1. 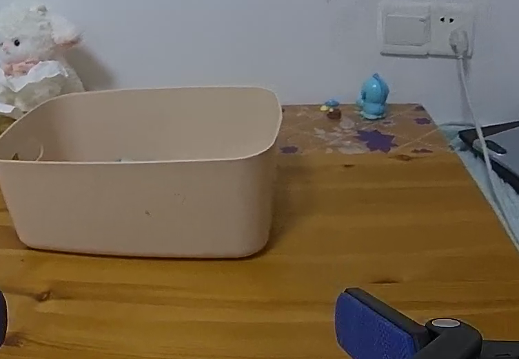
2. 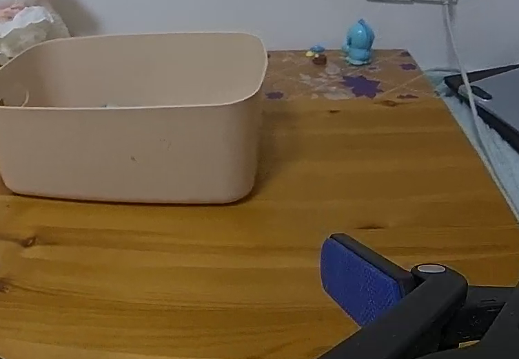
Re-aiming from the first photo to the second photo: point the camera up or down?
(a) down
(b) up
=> a
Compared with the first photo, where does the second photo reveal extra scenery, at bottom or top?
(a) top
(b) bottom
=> b
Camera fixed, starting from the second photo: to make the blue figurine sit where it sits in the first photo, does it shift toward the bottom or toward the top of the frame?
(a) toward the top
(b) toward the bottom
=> b
